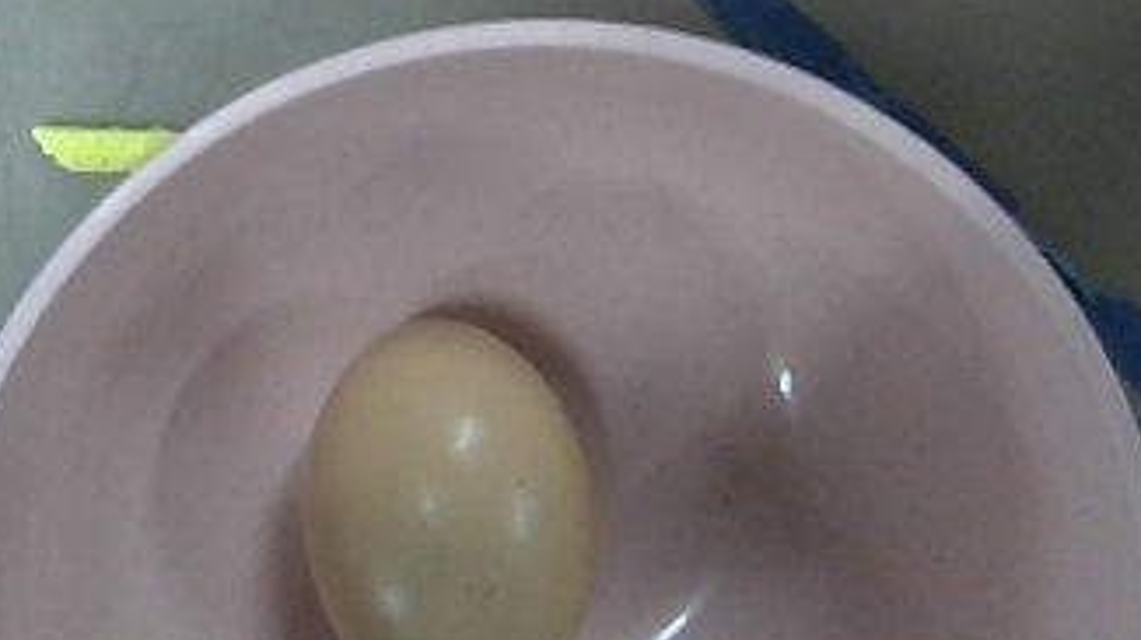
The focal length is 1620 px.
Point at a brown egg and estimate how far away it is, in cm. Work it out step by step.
Pixel: (446, 491)
Edge pixels: (306, 519), (593, 519)
Size in pixels = 593 − 306 = 287 px
True size ≈ 4.1 cm
Depth = focal length × true size / size in pixels = 1620 × 4.1 / 287 = 23.1 cm
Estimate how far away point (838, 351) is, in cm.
23.6
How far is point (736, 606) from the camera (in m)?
0.251
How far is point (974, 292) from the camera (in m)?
0.202
